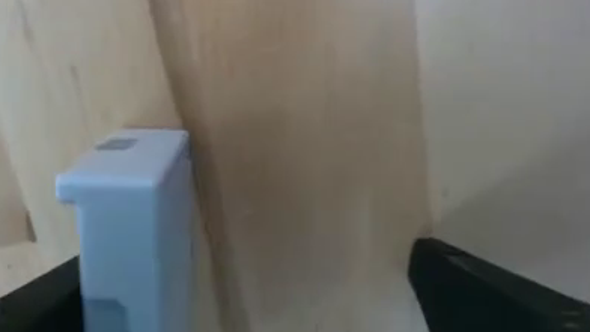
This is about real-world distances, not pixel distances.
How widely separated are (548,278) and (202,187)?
0.249 feet

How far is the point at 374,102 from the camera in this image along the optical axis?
94mm

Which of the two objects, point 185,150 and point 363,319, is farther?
point 363,319

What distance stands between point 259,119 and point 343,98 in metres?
0.016

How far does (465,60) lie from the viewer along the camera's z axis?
0.305ft

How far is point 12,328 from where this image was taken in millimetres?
60

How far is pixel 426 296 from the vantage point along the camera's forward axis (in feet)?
0.345

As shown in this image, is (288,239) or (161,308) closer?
(161,308)

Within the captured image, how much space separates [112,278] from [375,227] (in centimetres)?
5.6

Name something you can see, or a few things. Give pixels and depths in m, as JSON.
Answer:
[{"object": "pale blue-white block", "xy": [125, 280], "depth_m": 0.065}]

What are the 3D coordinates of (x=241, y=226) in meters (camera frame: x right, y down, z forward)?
(-0.011, 0.012, 0.100)

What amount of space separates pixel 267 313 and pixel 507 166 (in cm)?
5.8

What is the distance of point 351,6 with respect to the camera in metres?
0.088

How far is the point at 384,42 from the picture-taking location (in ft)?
0.297

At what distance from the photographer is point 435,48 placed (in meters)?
0.092

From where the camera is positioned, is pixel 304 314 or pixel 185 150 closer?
pixel 185 150

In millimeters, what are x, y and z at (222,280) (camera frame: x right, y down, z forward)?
(-16, 25, 104)

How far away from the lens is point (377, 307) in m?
0.109
